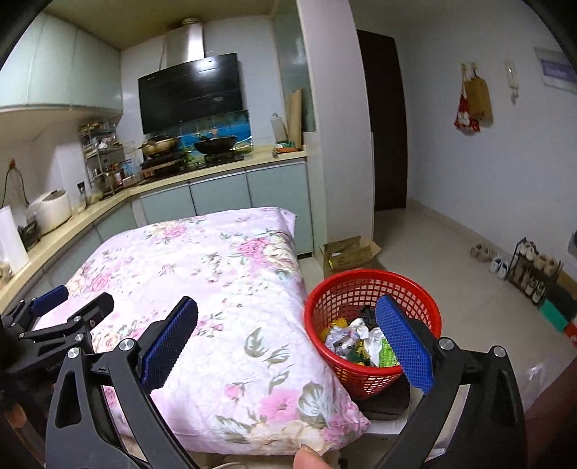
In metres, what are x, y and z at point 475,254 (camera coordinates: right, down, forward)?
(1.479, 0.134, 1.266)

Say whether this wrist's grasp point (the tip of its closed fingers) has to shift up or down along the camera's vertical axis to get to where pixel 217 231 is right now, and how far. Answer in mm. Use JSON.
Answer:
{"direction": "up", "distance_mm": 51}

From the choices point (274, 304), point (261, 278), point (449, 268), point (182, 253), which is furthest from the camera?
point (449, 268)

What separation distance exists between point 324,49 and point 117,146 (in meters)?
1.665

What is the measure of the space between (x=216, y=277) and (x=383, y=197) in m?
2.273

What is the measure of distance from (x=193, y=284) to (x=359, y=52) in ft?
4.350

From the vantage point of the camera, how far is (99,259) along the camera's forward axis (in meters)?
0.496

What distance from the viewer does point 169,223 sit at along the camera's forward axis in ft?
2.189

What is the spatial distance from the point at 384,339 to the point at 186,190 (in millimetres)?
1308

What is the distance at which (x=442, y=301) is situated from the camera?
1029 millimetres

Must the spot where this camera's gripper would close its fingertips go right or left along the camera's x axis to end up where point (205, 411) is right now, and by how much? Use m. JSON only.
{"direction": "left", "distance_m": 0.085}

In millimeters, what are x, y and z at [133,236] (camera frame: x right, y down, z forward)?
(-509, -1, 608)

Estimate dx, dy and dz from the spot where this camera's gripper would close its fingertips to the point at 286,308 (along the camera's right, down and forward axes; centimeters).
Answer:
(-0.1, 6.3, 17.2)

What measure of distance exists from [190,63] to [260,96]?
671 mm

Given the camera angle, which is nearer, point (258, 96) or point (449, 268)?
point (449, 268)

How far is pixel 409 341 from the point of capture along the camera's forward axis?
72 millimetres

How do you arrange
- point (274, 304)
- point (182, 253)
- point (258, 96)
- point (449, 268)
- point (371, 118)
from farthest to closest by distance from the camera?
point (371, 118)
point (258, 96)
point (449, 268)
point (182, 253)
point (274, 304)

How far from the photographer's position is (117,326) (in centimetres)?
27.8

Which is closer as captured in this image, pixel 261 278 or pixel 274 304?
pixel 274 304

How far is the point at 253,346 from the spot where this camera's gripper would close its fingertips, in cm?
15.8

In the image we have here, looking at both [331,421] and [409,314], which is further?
[409,314]

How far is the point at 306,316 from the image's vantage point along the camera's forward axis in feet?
0.947

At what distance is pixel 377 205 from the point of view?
7.494 ft

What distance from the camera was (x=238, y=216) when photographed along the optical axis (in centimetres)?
65.2

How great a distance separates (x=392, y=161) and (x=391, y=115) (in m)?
0.497

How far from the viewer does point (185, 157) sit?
5.403 feet

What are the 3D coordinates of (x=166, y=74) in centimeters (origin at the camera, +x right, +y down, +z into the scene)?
(-94.8, -128.2, 120.4)
